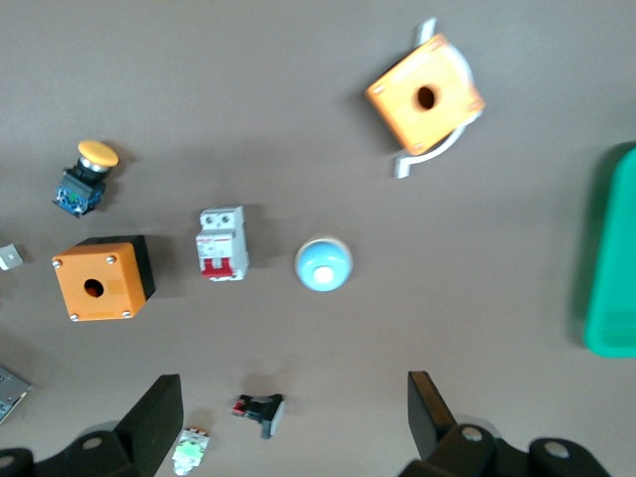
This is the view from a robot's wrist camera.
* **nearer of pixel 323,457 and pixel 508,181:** pixel 508,181
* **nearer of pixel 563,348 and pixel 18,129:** pixel 18,129
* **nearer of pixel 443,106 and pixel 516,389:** pixel 443,106
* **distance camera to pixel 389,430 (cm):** 54.7
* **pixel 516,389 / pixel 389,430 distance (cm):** 18.5
